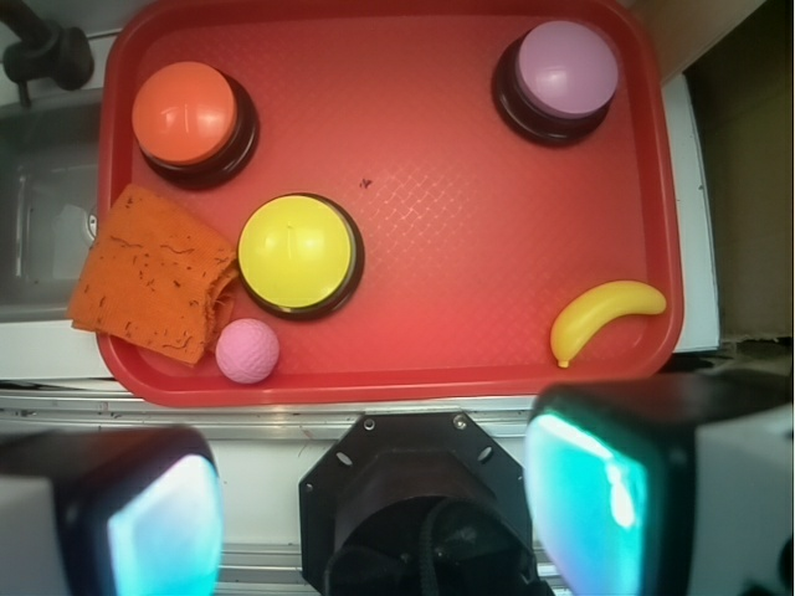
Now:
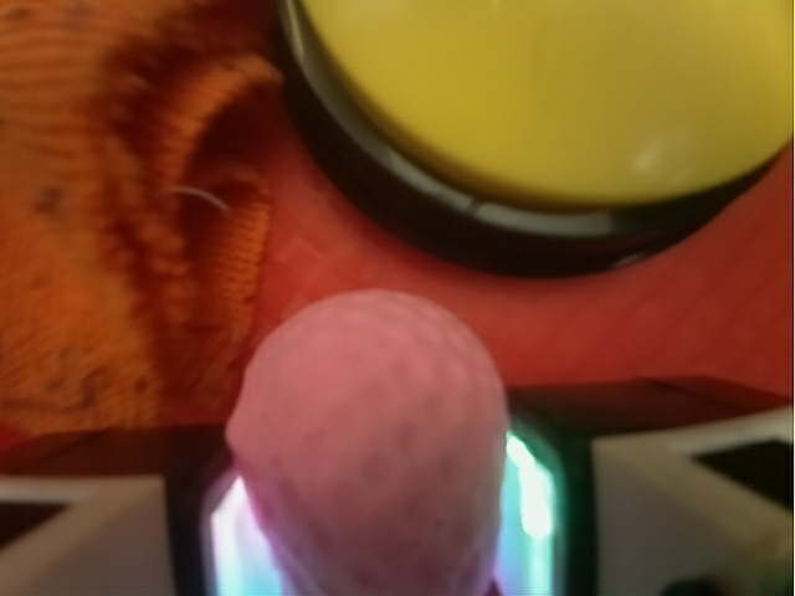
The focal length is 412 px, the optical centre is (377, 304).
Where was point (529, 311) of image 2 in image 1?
[301, 331]
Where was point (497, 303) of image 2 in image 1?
[292, 328]
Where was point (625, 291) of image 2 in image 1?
[327, 326]
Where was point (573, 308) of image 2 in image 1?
[313, 330]
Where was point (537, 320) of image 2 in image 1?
[303, 333]
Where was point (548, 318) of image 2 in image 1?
[306, 333]
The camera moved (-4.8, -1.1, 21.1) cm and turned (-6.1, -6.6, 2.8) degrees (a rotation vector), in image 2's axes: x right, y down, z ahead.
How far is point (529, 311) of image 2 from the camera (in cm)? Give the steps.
Match in image 1: (301, 331)
Lens distortion: small
Without the rotation = (301, 331) rotated by (6.1, 6.6, -2.8) degrees = (350, 289)
Parallax in x = 350 − 529 = -179 px
Pixels from centre = 350 − 377 = -27 px
Depth = (focal length × move right − pixels from centre × move ahead) ÷ parallax = (412 × (-4.8) − (-27) × 21.1) ÷ (-179) = (-1977.6 − (-569.7)) ÷ (-179) = -1407.9 ÷ (-179) = 7.9 cm
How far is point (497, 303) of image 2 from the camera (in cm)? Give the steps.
Match in image 1: (292, 328)
Lens distortion: small
Without the rotation = (292, 328) rotated by (6.1, 6.6, -2.8) degrees = (341, 287)
Parallax in x = 341 − 497 = -156 px
Pixels from centre = 341 − 377 = -36 px
Depth = (focal length × move right − pixels from centre × move ahead) ÷ parallax = (412 × (-4.8) − (-36) × 21.1) ÷ (-156) = (-1977.6 − (-759.6)) ÷ (-156) = -1218 ÷ (-156) = 7.8 cm
